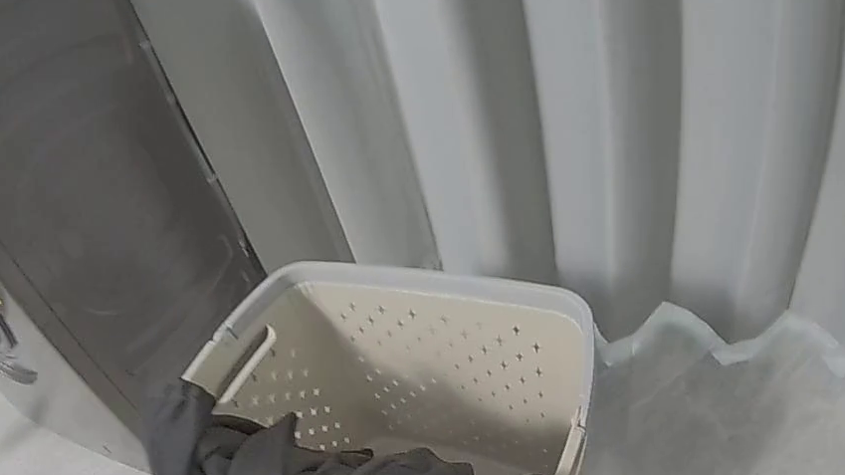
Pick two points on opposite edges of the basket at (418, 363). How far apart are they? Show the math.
Real size ~ 41.0 cm
Edge pixels: (225, 325), (589, 398)
Size in pixels = sqrt((589 - 225)**2 + (398 - 325)**2) = 371 px
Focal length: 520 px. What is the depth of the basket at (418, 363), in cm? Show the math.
Depth = focal length * real size / size in pixels = 520 * 41.0 / 371 = 57.5 cm
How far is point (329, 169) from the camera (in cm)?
78.5
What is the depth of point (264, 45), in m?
0.777
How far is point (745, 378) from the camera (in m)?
0.662
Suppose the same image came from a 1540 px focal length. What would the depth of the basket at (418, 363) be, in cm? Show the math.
Depth = focal length * real size / size in pixels = 1540 * 41.0 / 371 = 170.2 cm
